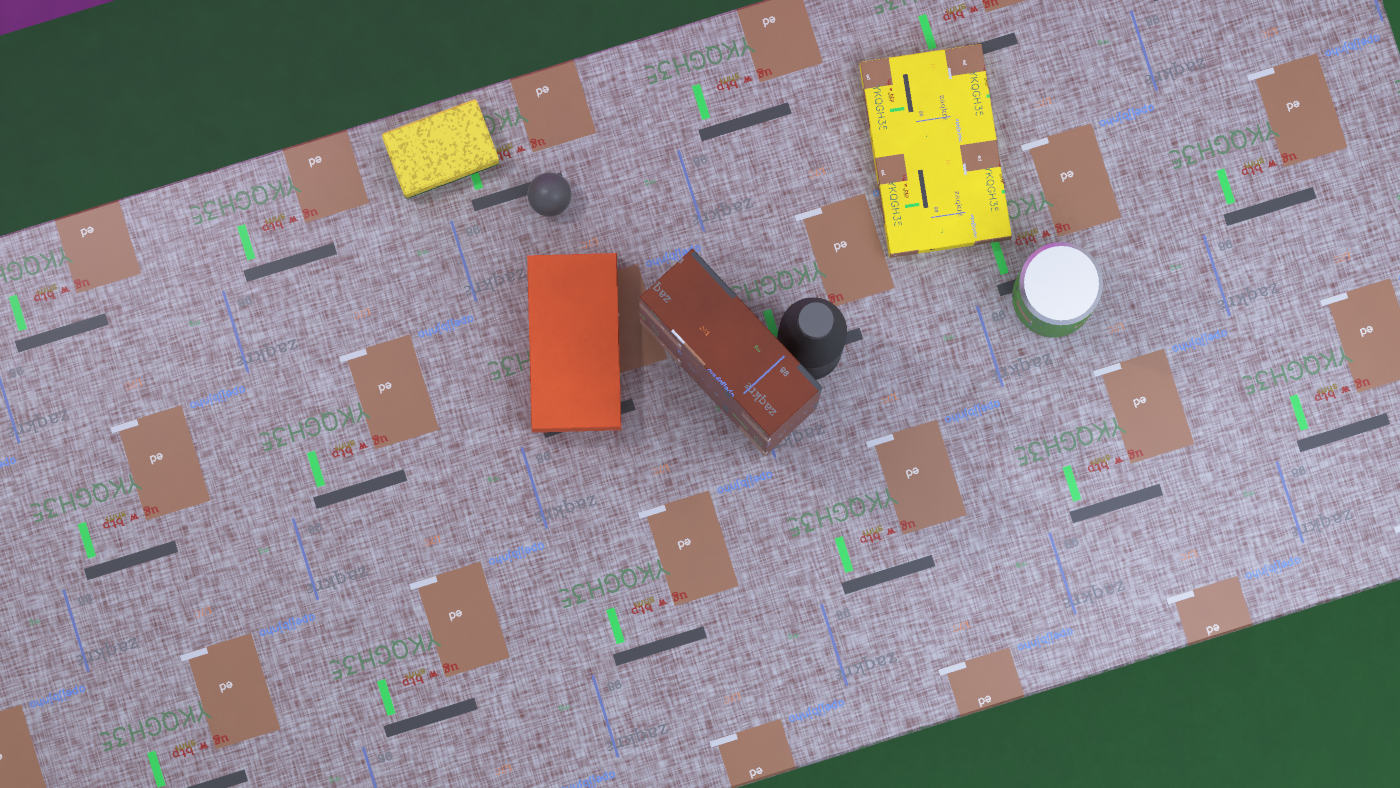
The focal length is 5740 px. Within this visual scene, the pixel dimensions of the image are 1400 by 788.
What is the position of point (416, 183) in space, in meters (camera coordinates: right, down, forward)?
(-0.254, -0.189, 5.146)

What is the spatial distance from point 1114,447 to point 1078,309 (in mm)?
162

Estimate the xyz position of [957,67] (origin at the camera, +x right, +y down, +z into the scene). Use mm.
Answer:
(232, -294, 5170)

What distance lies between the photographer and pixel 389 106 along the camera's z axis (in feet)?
19.904

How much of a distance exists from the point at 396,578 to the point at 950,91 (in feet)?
2.176

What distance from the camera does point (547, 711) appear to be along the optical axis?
16.846 ft

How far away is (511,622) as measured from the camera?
514.2 centimetres

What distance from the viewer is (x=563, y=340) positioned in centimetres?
513.1

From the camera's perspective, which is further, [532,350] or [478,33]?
[478,33]

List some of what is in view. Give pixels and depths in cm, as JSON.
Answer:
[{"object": "ball", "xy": [549, 194], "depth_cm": 513.9}]

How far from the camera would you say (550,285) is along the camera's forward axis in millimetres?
5136

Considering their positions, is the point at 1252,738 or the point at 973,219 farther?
the point at 1252,738

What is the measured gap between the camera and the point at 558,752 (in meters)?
5.131

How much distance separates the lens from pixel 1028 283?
506.4 centimetres

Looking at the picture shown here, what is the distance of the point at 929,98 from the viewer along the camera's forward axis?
516.7cm

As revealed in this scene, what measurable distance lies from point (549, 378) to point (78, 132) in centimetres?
110.1

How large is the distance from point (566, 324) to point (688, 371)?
11.7 cm
